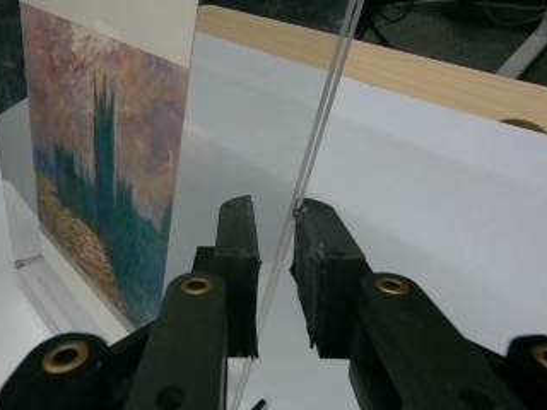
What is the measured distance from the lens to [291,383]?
0.246 m

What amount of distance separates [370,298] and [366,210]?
0.259m

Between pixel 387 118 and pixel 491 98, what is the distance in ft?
0.372

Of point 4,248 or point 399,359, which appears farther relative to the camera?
point 4,248

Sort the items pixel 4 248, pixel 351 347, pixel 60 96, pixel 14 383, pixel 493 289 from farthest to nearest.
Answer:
1. pixel 4 248
2. pixel 493 289
3. pixel 60 96
4. pixel 351 347
5. pixel 14 383

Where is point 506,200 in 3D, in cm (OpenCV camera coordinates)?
(18.5, -0.3, 31.1)

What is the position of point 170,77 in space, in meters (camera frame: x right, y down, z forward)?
(-0.035, -0.042, 0.121)

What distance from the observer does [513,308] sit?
25.9cm

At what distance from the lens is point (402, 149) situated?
359 mm

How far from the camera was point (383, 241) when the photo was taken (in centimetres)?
30.3

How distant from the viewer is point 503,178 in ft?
1.064

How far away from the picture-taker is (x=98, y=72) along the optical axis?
15.8 centimetres

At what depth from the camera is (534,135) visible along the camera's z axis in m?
0.346

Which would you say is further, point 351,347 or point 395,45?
point 395,45

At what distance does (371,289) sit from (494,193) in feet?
0.960

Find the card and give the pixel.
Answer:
(101, 161)

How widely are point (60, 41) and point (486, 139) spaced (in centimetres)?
34.6

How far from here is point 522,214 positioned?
0.990 feet
